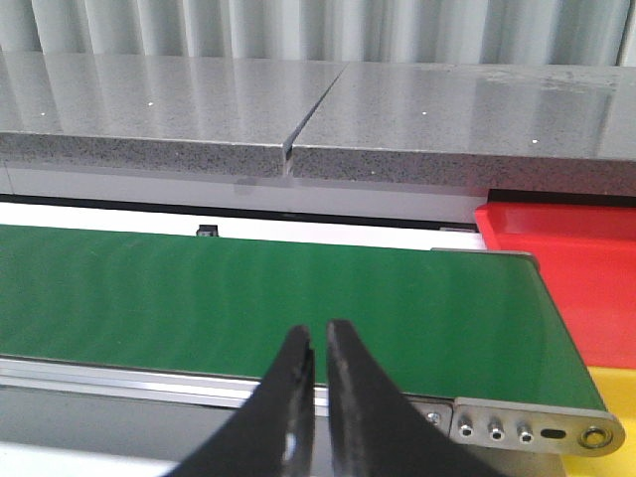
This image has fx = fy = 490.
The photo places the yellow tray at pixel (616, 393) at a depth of 320 mm.
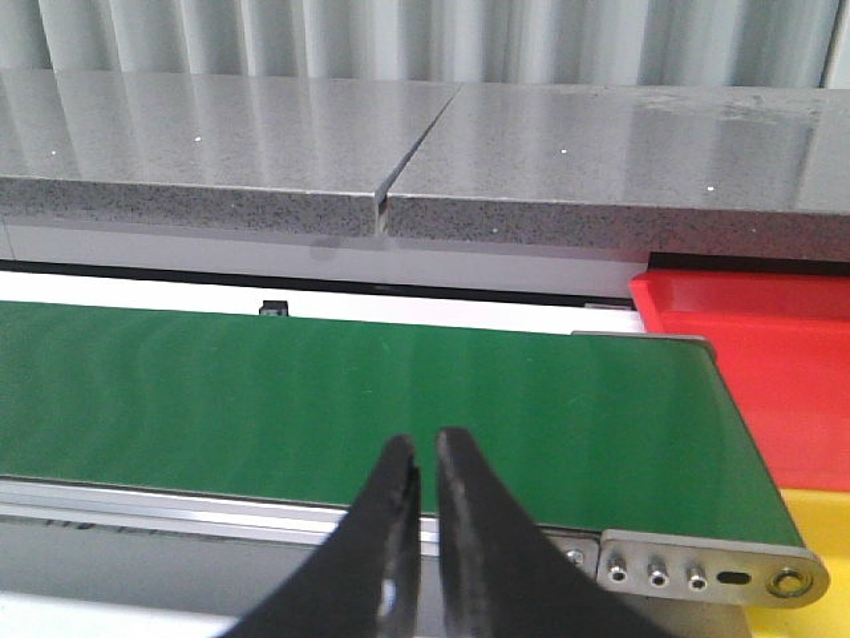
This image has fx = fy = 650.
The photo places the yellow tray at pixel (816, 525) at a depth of 322 mm.
